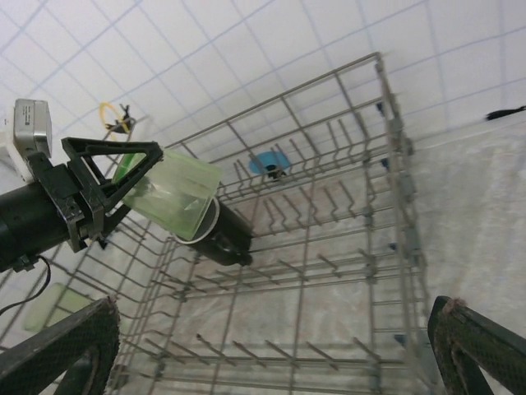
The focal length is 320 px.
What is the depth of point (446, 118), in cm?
49.7
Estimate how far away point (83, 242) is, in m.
0.293
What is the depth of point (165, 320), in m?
0.552
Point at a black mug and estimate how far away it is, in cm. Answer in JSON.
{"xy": [222, 239], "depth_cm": 43.1}
